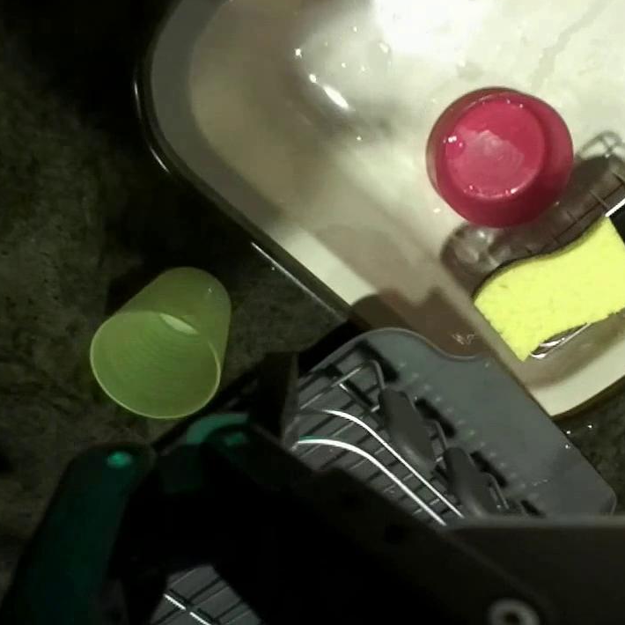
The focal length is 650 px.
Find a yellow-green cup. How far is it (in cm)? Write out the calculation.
Pixel: (162, 344)
Edge pixels: (112, 400), (230, 298)
Apparent span = √((230 − 112)² + (400 − 298)²) = 156 px
Real span ≈ 9.6 cm
Depth = focal length × real span / apparent span = 650 × 9.6 / 156 = 40.0 cm
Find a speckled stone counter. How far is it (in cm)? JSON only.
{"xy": [16, 194], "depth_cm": 41.8}
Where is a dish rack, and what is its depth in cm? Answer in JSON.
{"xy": [526, 435], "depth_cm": 46.1}
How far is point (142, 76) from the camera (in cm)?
38.5
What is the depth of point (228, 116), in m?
0.468
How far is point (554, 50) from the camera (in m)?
0.570
